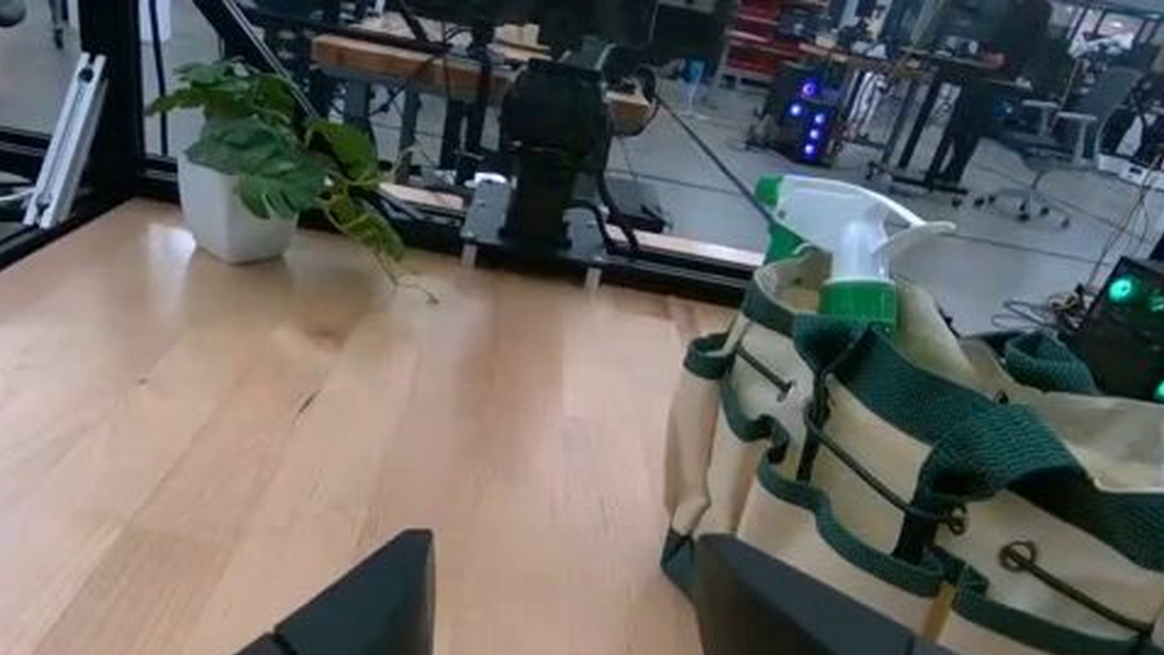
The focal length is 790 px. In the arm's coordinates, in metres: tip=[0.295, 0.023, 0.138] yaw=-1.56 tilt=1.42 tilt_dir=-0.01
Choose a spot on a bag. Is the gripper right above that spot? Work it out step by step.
Bag: at (1043, 514)
Where the gripper would land: below the picture
Gap right in the picture ≈ 0.138 m
Gap up in the picture ≈ 0.085 m
Picture right, in the arm's axes = (cos(yaw), sin(yaw)) = (cos(-1.56), sin(-1.56)) = (0.011, -1.000)
Picture up, in the arm's axes = (-sin(yaw), cos(yaw)) = (1.000, 0.011)
Move = gap right × picture right + gap up × picture up = 0.138 × (0.011, -1.000) + 0.085 × (1.000, 0.011) = (0.087, -0.137) m
New position = tip + move = (0.295, 0.023) + (0.087, -0.137) = (0.382, -0.114) m
Distance to move = √(0.087² + (-0.137)²) = 0.162 m
Lined up (within 0.02 m)? 0.162 ≥ 0.02, so no
